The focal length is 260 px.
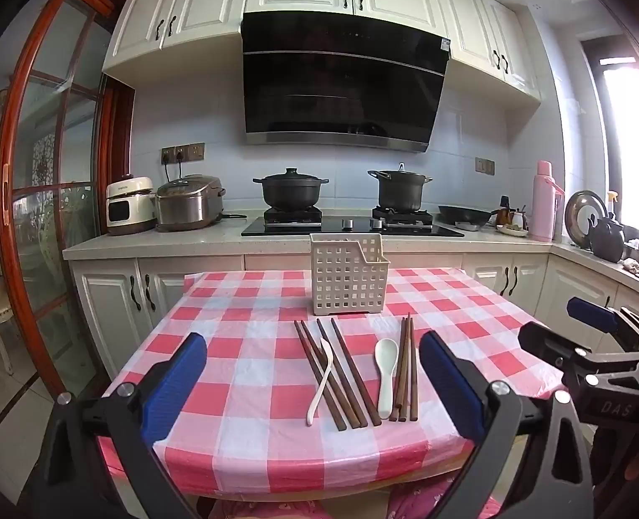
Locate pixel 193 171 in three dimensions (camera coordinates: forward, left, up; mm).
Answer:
(1191, 660, 468)

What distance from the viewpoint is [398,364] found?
0.344 metres

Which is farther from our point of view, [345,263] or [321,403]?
[345,263]

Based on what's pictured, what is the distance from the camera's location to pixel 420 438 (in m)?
0.216

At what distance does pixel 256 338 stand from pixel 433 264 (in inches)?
25.33

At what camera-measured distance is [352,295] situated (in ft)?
1.616

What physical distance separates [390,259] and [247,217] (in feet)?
2.433

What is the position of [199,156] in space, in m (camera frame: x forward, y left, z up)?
(1.168, 0.620, 0.542)

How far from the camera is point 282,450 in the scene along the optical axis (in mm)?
211

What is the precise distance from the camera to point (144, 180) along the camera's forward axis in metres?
0.914

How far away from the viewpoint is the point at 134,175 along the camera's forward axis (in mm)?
1145

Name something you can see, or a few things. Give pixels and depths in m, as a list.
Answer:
- white basket (348, 275): 0.480 m
- thin white spoon (322, 386): 0.295 m
- table (473, 305): 0.530 m
- fatter white spoon (386, 376): 0.302 m

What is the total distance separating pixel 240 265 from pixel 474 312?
64.5 cm

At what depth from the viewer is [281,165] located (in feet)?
4.072

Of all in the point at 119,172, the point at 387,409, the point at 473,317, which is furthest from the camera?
the point at 119,172

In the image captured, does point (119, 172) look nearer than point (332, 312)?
No

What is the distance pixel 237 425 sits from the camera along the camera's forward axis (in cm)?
23.7

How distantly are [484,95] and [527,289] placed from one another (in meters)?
1.184
